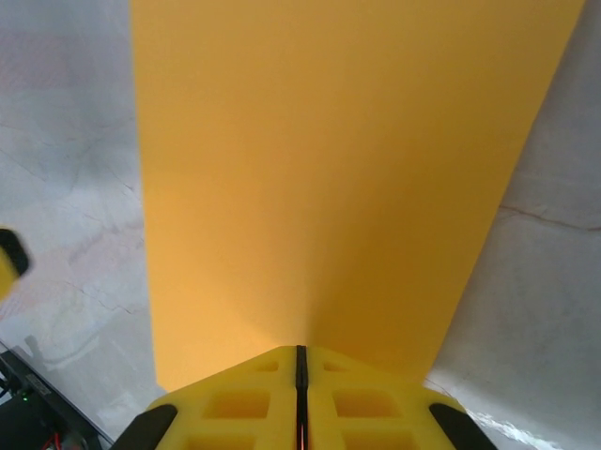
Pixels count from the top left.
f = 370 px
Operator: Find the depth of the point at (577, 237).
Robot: Close to 6.6 cm.
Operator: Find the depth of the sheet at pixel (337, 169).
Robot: Close to 8.9 cm.
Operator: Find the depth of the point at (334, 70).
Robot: Close to 8.1 cm.
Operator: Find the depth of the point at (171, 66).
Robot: Close to 11.0 cm.
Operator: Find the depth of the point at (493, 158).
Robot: Close to 6.9 cm.
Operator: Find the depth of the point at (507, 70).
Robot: Close to 6.3 cm.
